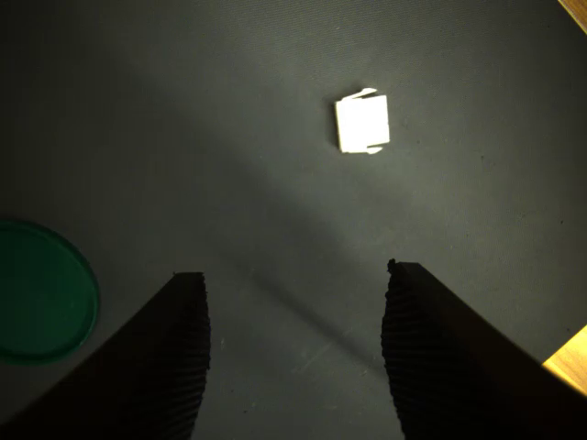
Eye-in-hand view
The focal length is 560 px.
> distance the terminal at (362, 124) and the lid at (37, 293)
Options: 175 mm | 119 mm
175 mm
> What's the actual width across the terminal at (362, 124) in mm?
23 mm
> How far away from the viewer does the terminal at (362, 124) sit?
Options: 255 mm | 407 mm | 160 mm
255 mm
